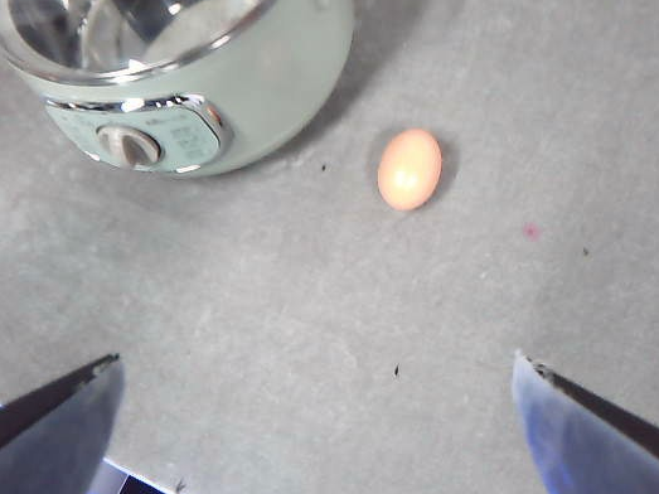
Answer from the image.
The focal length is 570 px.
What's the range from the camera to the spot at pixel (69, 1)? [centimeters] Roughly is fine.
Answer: 45 centimeters
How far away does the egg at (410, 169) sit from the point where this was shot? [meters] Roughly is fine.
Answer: 0.39 meters
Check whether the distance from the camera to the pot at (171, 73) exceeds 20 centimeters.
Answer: yes
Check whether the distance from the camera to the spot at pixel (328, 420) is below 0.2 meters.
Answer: no
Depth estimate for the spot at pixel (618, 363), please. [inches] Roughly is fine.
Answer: 14 inches
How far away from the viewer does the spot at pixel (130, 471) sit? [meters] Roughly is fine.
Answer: 0.39 meters
